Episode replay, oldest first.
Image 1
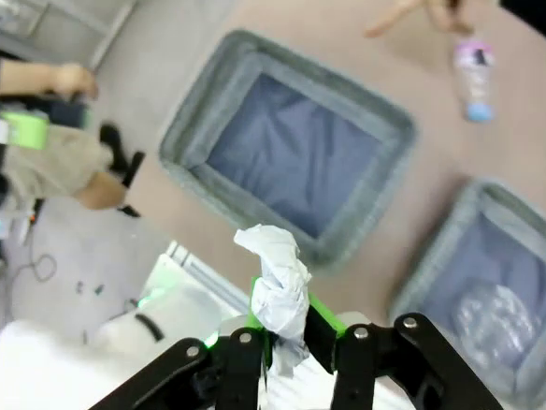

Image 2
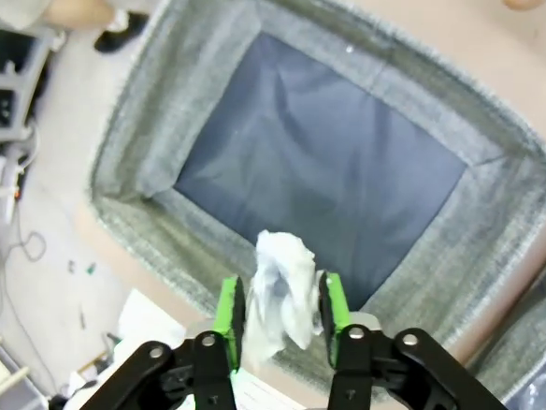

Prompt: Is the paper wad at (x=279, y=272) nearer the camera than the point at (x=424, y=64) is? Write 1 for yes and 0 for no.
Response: 1

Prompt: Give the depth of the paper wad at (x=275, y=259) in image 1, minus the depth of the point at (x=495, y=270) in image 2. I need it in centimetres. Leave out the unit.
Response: -4.8

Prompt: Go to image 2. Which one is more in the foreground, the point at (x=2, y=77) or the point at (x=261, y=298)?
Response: point at (x=261, y=298)

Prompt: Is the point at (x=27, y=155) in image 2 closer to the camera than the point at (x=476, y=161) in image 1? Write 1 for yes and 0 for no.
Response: 0

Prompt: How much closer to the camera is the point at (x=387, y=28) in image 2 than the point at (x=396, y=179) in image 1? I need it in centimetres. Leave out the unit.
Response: 19.3

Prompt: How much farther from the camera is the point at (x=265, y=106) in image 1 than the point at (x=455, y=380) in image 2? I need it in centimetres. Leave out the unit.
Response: 41.1

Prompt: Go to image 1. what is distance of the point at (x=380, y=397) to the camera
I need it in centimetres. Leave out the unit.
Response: 55.6

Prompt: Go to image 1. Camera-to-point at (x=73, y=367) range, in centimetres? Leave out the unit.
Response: 31.2

